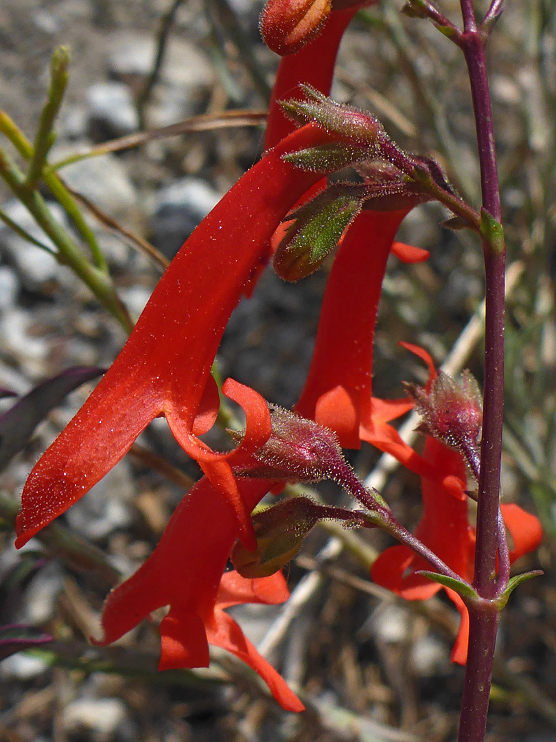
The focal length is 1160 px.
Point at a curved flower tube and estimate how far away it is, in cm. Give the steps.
Position in the image: (178, 350)
Endpoints: (18, 545), (315, 127)
Apparent size = √((315 - 18)² + (545 - 127)²) = 513 px
Actual size ≈ 2.8 cm
Distance = focal length × actual size / apparent size = 1160 × 2.8 / 513 = 6.3 cm
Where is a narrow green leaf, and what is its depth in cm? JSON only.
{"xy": [451, 583], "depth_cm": 6.2}
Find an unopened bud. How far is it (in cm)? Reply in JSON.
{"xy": [287, 534], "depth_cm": 6.6}
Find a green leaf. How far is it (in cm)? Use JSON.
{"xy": [516, 583], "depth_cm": 6.3}
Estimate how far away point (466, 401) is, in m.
0.07
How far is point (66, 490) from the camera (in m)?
0.06
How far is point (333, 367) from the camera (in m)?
0.07
